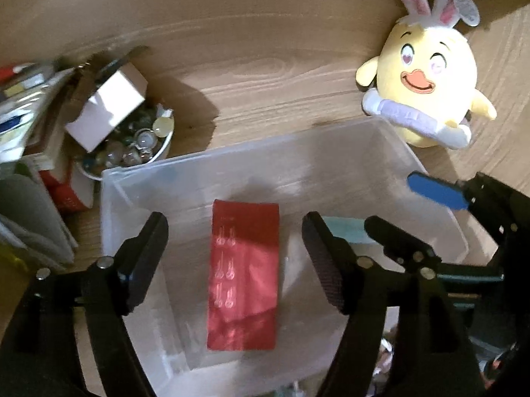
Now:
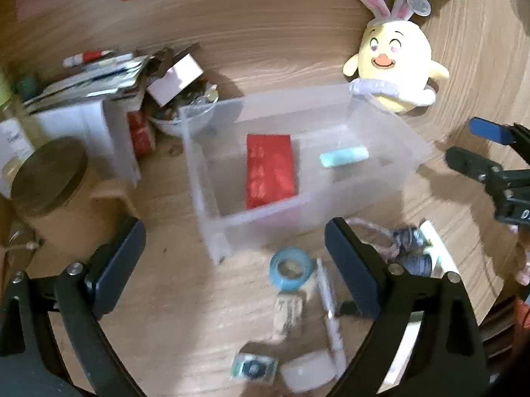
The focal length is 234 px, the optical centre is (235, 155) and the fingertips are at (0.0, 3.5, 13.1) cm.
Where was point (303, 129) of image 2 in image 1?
[299, 177]
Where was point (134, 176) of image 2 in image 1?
[66, 246]
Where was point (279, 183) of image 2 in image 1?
[255, 286]
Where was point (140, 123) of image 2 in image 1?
[63, 178]
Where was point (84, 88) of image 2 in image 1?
out of view
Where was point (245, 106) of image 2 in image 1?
[207, 160]
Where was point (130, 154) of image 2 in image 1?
[55, 221]
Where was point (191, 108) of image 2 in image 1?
[124, 166]
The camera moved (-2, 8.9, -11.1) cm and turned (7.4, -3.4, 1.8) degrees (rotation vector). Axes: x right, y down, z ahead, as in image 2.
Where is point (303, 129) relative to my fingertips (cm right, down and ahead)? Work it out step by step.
In image 1: (299, 177)
Lens distortion: small
Corrected for the turn = (299, 177) rotated by (-7.4, 3.4, -1.8) degrees = (317, 206)
Disparity in y = 206 − 129 = 77 px
Pixels from centre = 206 − 155 = 51 px
Depth = (focal length × move down − pixels from centre × move ahead) / disparity = (234 × 8.9 − 51 × (-11.1)) / 77 = (2082.6 − (-566.1)) / 77 = 2648.7 / 77 = 34.4 cm
Right of the camera ≈ 10.4 cm
Down from the camera ≈ -4.1 cm
From the fingertips = (right, down, depth) − fingertips = (10.4, -4.1, 34.4) − (0.0, 3.5, 13.1) = (10.4, -7.6, 21.3) cm
Between the fingers? no
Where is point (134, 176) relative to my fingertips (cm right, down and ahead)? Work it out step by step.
In image 1: (66, 246)
Lens distortion: too large to triangulate
Depth by eye ≈ 27.8 cm
Right of the camera ≈ -13.0 cm
Down from the camera ≈ 2.6 cm
From the fingertips = (right, down, depth) − fingertips = (-13.0, 2.6, 27.8) − (0.0, 3.5, 13.1) = (-13.0, -0.9, 14.7) cm
Between the fingers? no
